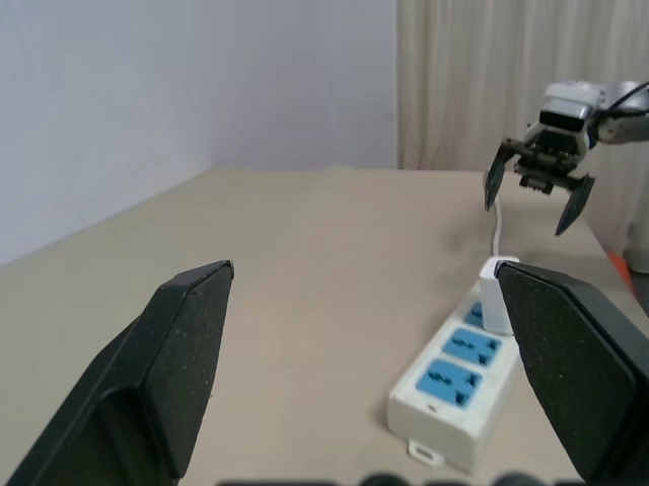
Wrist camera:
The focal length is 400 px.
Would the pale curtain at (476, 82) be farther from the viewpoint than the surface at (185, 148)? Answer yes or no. yes
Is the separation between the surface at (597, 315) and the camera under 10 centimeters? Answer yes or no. yes
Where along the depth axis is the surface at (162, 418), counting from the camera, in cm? Around 6.3 centimeters.
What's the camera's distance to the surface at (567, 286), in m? Maybe 0.077 meters.
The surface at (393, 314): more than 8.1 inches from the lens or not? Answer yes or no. yes
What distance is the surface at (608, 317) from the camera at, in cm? About 6.9 centimeters from the camera.
